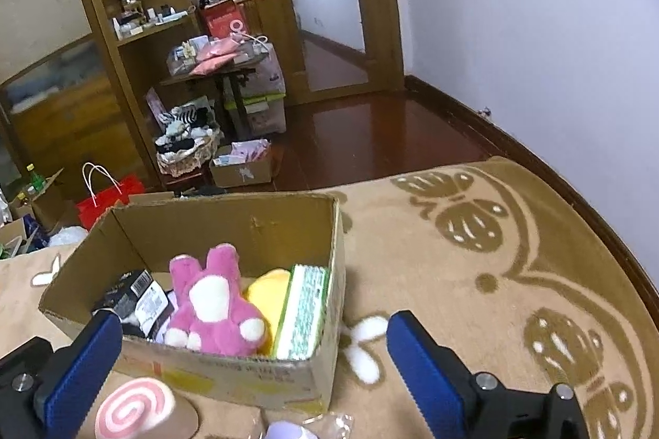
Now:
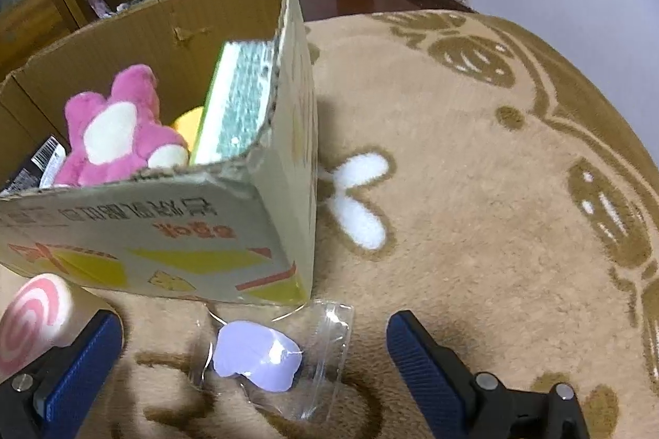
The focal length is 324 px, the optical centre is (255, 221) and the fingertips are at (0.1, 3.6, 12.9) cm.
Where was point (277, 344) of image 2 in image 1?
[304, 436]
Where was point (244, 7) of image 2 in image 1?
[305, 215]
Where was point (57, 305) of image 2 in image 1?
[163, 402]
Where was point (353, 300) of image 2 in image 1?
[354, 413]
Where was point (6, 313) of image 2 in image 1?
[111, 398]
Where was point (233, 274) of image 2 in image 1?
[285, 396]
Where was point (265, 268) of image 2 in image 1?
[304, 395]
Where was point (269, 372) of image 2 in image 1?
out of view
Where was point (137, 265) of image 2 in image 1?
[226, 385]
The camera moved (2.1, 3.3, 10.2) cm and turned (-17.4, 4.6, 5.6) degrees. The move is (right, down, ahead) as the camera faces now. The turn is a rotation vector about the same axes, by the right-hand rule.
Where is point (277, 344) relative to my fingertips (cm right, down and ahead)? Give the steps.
Same point in image 1: (304, 436)
Lens distortion: too large to triangulate
Depth ≈ 13.7 cm
Right of the camera ≈ 1.0 cm
Down from the camera ≈ 5.5 cm
Offset = (right, down, depth) − fingertips = (1.0, 5.5, 13.7) − (0.1, 3.6, 12.9) = (0.9, 1.9, 0.8) cm
Would the fingertips close on that exact spot? no
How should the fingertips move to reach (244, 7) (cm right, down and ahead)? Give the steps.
Same point in image 1: (305, 215)
Lens distortion: too large to triangulate
Depth ≈ 15.7 cm
Right of the camera ≈ -0.6 cm
Down from the camera ≈ -12.3 cm
Offset = (right, down, depth) − fingertips = (-0.6, -12.3, 15.7) − (0.1, 3.6, 12.9) = (-0.7, -15.9, 2.8) cm
Would the fingertips close on that exact spot? no
